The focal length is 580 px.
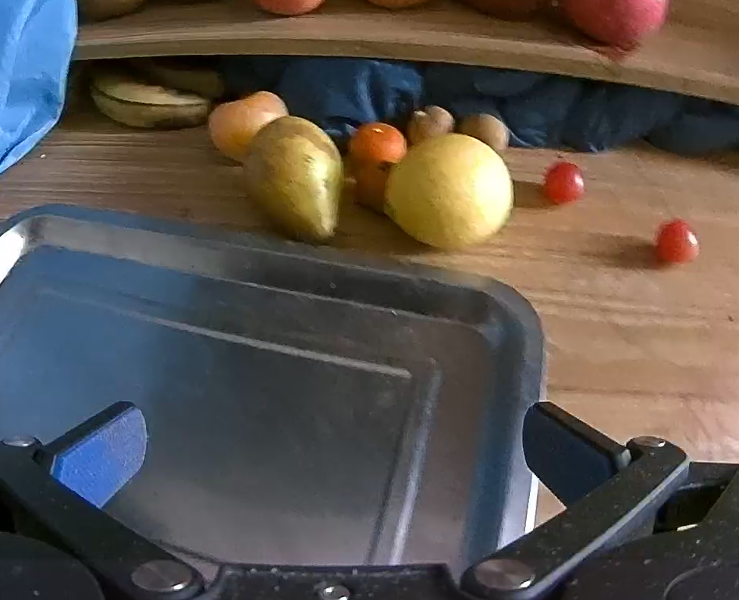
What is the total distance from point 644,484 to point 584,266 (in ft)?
0.74

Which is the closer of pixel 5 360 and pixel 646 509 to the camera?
pixel 646 509

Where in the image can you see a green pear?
(296, 186)

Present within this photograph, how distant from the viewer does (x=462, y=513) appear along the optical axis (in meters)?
0.20

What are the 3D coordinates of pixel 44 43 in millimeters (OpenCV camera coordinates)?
(-218, -171, 321)

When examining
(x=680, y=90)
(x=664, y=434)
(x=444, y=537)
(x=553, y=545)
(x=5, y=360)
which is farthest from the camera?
(x=680, y=90)

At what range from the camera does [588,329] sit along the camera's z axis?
0.26 m

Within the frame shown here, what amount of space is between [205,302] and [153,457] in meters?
0.08

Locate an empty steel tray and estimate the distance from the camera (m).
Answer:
(507,323), 0.249 m

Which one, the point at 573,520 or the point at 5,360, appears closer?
the point at 573,520

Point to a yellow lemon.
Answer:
(449, 190)

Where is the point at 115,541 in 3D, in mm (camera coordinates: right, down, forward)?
(-30, 29, 61)

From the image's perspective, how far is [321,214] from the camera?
11.04 inches

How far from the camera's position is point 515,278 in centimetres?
28.3

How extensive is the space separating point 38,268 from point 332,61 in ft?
0.69

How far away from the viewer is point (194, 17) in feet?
1.14

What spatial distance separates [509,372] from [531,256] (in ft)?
0.27

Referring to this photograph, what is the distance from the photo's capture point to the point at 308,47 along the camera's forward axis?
1.070ft

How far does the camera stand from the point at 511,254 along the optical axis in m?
0.29

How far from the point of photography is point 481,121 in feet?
1.09
